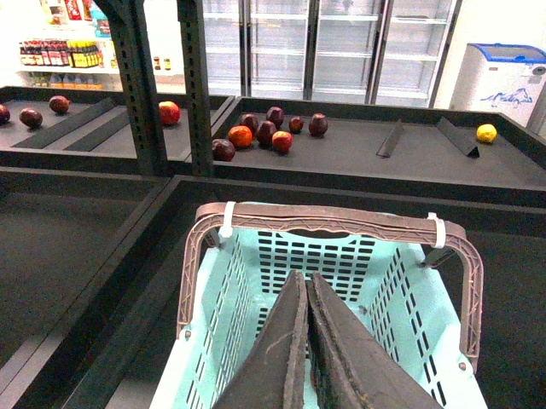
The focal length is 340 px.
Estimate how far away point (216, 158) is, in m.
1.095
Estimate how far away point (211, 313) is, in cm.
39.5
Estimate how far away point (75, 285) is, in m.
0.567
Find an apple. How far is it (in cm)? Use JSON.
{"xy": [283, 138], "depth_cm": 117.8}
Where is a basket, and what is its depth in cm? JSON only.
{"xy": [397, 296], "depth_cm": 48.3}
